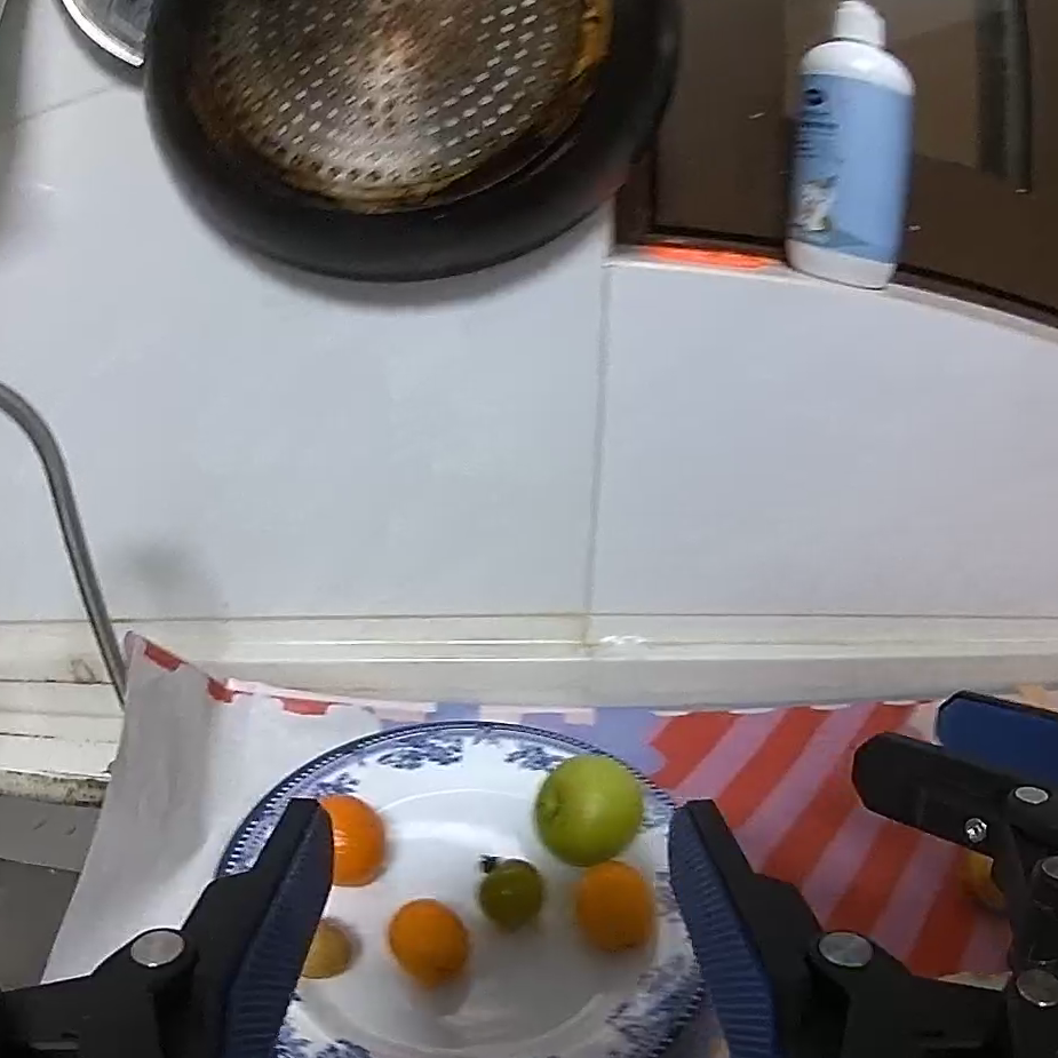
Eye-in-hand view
[request] Does the blue-white bottle at (x=854, y=133) lie within pixel columns 0 to width / 2?
[reply] No
[request] Suppose the blue-white bottle at (x=854, y=133) and a cup placed at the exact middle of the image trade positions. Which way does the cup travel, left or right?
[reply] Right
